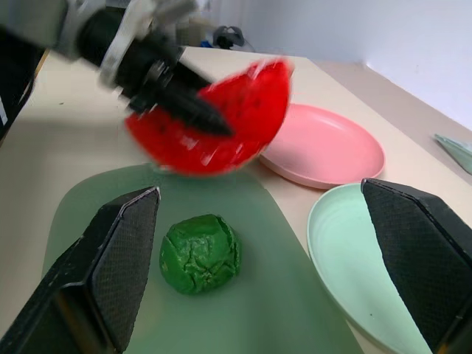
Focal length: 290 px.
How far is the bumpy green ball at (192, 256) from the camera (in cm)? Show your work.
Real span ≈ 5.8 cm
Edge pixels: (160, 266), (240, 242)
Span in the image = √((240 - 160)² + (266 - 242)²) = 84 px
Depth = focal length · real span / span in the image = 290 · 5.8 / 84 = 20.0 cm
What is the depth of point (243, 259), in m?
0.25
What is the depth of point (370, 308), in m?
0.23
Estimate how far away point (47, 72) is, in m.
0.46
